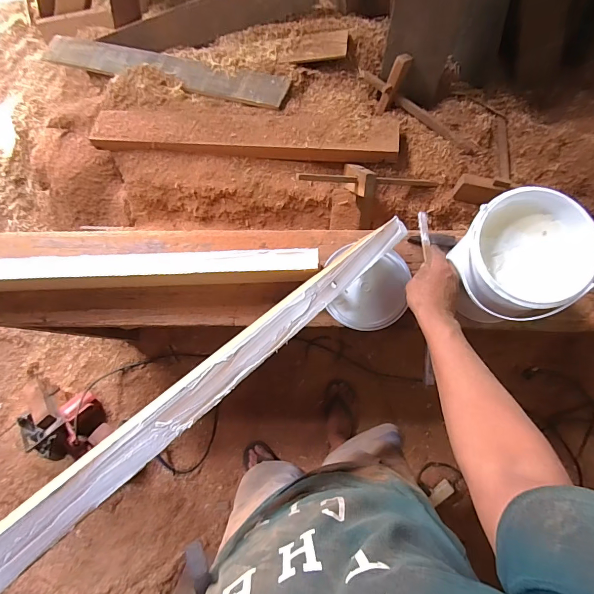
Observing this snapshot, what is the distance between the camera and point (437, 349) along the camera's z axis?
50.9cm

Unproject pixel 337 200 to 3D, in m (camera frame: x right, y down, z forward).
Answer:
(0.103, -0.234, 0.920)

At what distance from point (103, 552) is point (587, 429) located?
1.79 meters

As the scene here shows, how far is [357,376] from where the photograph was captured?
1.36 meters

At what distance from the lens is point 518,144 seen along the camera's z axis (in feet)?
3.00

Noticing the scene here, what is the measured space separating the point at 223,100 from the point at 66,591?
5.620 ft

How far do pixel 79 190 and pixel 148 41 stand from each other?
0.47 meters

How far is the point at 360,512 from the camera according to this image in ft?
1.33

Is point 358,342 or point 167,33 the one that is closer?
point 167,33

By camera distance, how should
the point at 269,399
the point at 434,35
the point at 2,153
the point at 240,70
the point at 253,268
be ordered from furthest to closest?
the point at 2,153 → the point at 269,399 → the point at 240,70 → the point at 434,35 → the point at 253,268

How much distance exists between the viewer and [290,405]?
1.36 m

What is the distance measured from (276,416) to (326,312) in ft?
2.52

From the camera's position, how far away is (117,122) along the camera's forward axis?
3.232 ft

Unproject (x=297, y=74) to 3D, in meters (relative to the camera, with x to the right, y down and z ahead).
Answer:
(0.004, -0.572, 0.988)

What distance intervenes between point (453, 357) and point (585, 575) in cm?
27.7

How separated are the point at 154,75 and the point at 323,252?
71.5 centimetres

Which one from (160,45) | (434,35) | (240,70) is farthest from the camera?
(160,45)

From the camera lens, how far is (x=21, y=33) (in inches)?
61.61

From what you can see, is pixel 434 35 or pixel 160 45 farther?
pixel 160 45

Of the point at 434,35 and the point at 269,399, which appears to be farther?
the point at 269,399

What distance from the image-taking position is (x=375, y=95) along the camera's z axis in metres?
0.98

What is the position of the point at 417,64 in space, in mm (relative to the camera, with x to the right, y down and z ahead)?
(288, -546, 886)

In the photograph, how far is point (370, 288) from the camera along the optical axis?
2.364 ft
